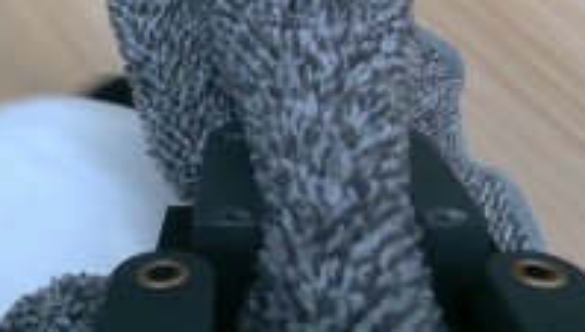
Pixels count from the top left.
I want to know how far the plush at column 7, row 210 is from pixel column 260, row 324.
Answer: Around 13.8 cm.
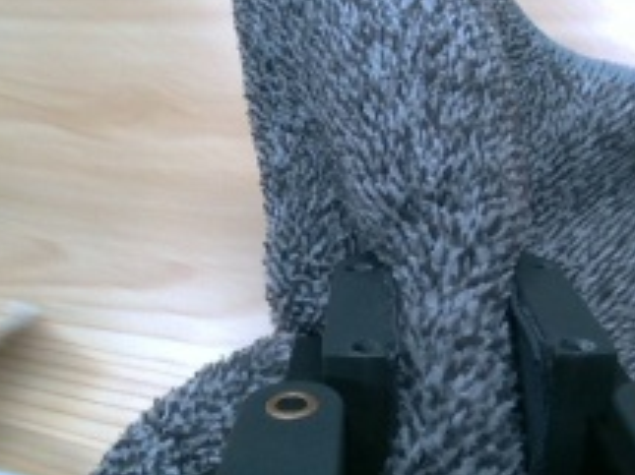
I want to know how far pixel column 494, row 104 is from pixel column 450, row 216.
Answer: Around 1.9 cm.
